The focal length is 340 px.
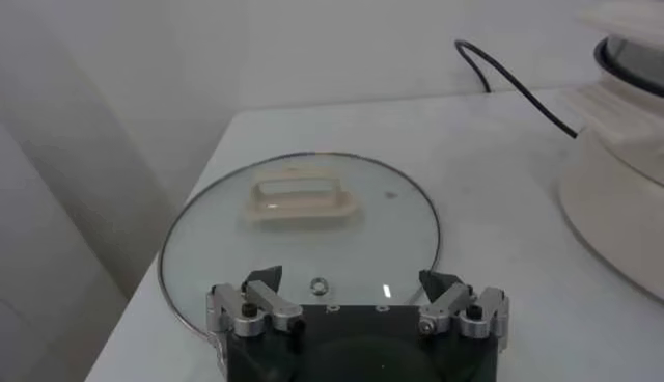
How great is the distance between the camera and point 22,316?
0.475 metres

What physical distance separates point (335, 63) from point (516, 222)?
381mm

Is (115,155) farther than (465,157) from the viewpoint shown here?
Yes

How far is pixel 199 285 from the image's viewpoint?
303 mm

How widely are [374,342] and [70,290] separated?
0.622 m

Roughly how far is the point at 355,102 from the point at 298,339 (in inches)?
20.59

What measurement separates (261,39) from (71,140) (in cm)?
43.0

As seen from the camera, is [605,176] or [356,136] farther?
[356,136]

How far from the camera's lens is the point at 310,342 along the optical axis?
5.41 inches

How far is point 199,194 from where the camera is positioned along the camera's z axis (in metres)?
0.417

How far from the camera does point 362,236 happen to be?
0.333m

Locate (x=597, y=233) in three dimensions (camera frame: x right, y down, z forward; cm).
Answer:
(22.2, 3.0, 28.4)

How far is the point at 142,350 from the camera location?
0.263 m

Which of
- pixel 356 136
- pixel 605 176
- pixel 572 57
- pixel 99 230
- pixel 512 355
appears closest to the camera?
pixel 512 355

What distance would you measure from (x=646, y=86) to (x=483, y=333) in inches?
8.19

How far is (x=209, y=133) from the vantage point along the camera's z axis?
64.4cm

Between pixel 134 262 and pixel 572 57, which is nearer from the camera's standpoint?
pixel 572 57

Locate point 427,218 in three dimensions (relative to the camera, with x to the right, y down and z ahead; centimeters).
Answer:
(9.6, 2.2, 34.5)

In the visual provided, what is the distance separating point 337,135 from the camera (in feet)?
1.697

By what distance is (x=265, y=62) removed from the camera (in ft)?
1.866

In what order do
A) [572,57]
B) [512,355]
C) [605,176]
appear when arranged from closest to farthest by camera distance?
[512,355] < [605,176] < [572,57]

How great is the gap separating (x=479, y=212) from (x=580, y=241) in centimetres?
8.9

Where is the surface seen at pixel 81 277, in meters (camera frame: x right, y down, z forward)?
(-0.430, 0.139, 0.582)
